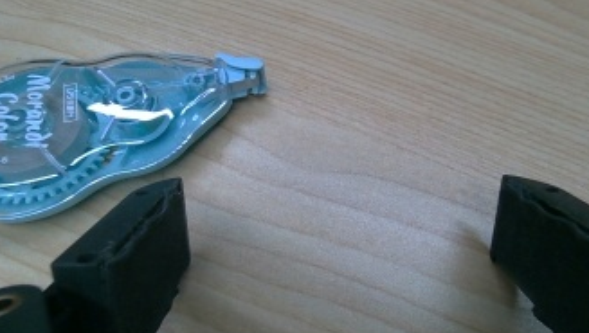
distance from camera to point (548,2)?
148 millimeters

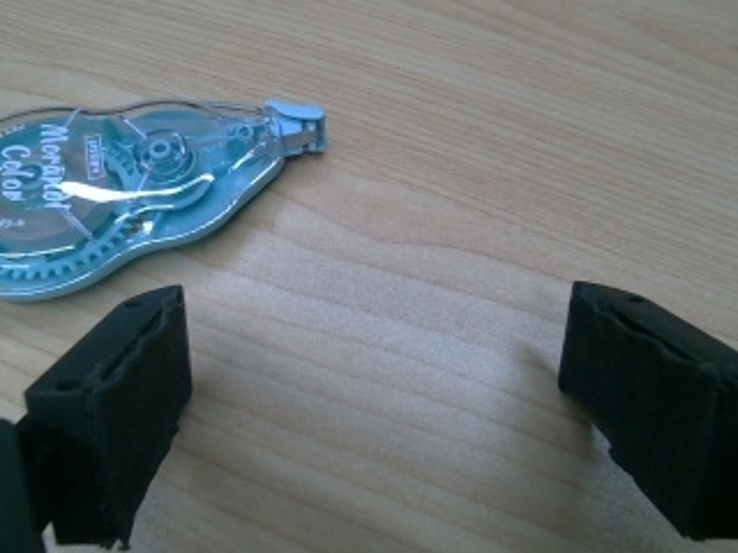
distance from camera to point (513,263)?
121 millimeters

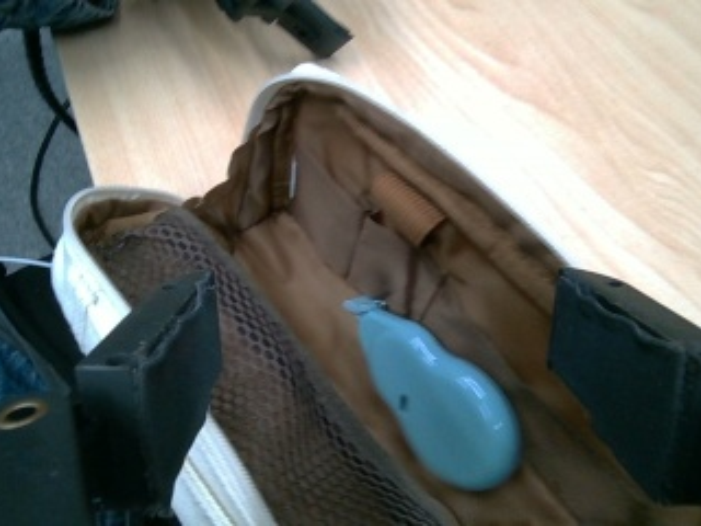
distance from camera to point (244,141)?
190 millimeters

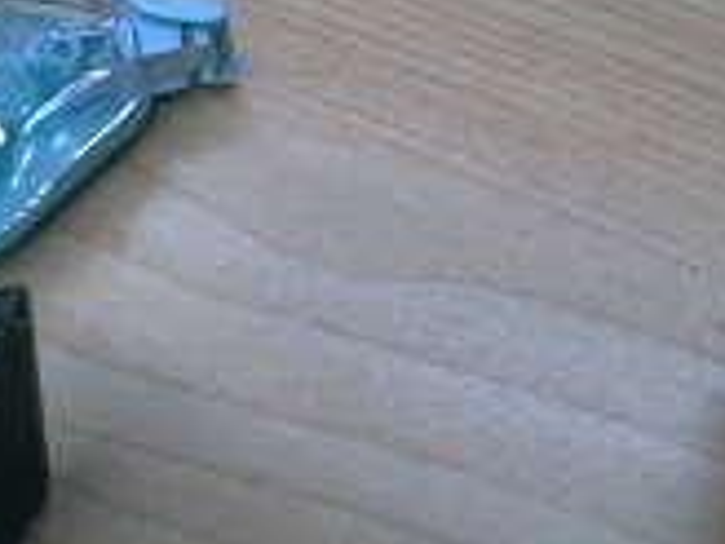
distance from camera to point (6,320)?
80 millimeters

